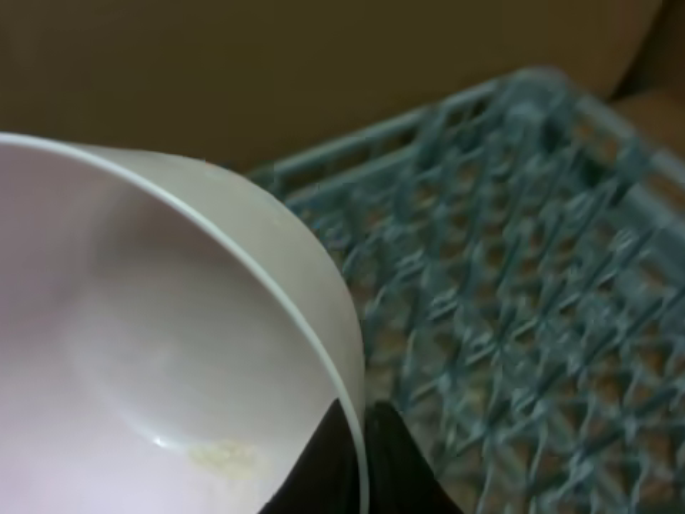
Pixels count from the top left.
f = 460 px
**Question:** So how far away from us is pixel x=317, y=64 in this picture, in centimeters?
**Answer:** 39.2 cm

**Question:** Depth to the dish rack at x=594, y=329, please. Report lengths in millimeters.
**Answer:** 400 mm

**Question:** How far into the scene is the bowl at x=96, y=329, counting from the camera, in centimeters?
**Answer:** 14.0 cm

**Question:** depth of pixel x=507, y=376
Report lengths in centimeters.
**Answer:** 38.2 cm

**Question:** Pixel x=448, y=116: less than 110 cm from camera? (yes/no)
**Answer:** yes

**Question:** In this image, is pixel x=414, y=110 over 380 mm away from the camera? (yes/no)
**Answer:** yes

